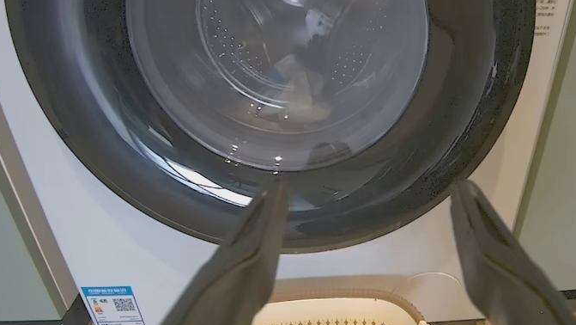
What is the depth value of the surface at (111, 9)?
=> 0.417 metres
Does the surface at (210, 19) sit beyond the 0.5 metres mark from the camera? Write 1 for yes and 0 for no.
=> 0
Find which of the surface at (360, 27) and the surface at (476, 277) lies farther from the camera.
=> The surface at (360, 27)
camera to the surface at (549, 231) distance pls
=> 0.531 metres
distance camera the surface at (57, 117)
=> 0.444 metres
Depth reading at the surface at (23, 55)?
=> 0.411 metres
